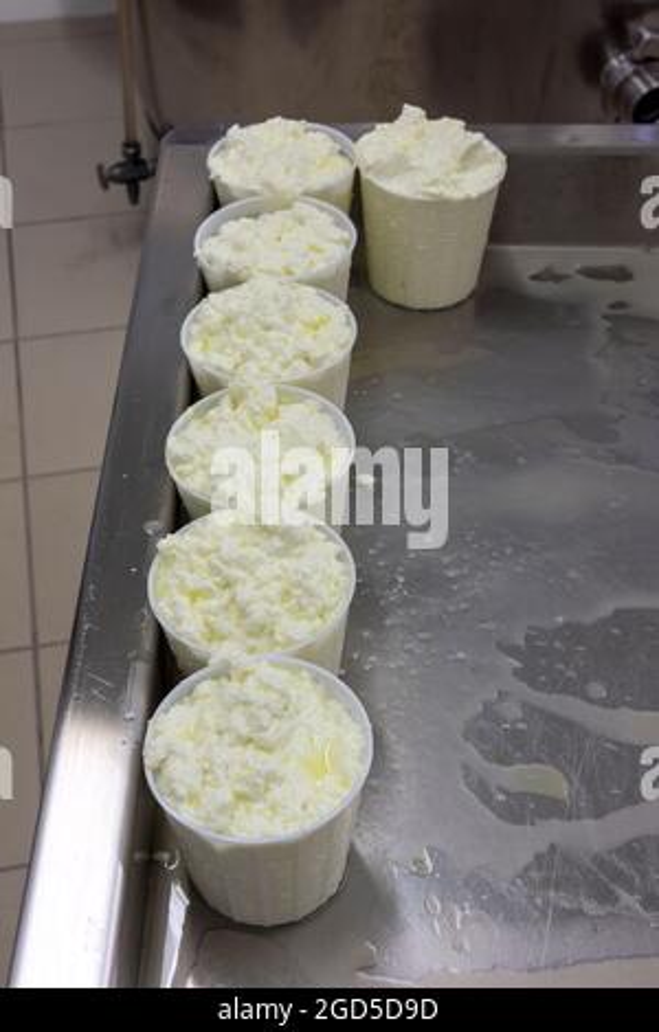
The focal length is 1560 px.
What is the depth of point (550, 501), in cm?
127.0
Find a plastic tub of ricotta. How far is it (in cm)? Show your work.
Location: (262, 784)
Edge pixels: (253, 664), (271, 925)
Size in pixels = sqrt((271 - 253)^2 + (925 - 664)^2) = 262 px
Real size: about 15.8 cm
Distance = focal length * real size / size in pixels = 1560 * 15.8 / 262 = 94.1 cm
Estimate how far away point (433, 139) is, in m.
1.37
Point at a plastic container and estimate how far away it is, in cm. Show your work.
Location: (273, 859)
Edge pixels: (244, 923), (326, 670)
Size in pixels = sqrt((326 - 244)^2 + (923 - 670)^2) = 266 px
Real size: about 16.2 cm
Distance = focal length * real size / size in pixels = 1560 * 16.2 / 266 = 95.0 cm
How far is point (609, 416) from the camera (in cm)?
134.5
